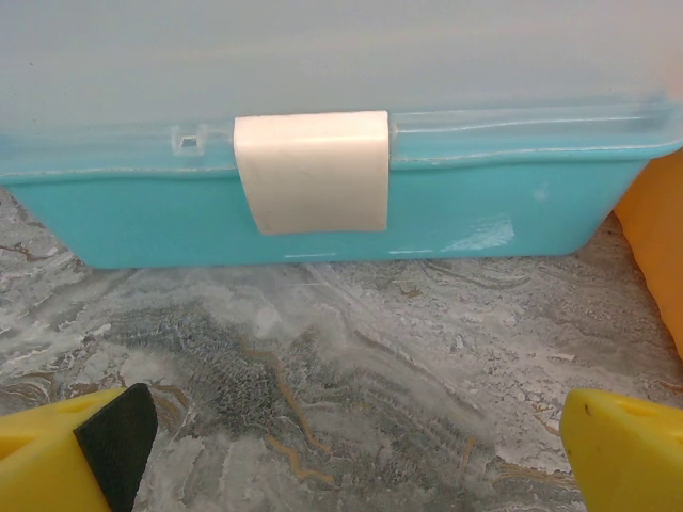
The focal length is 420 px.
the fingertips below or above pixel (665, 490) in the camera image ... above
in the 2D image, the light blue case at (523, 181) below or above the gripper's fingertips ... above
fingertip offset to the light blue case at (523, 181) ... right by 0.061 meters, up by 0.032 meters and forward by 0.078 meters
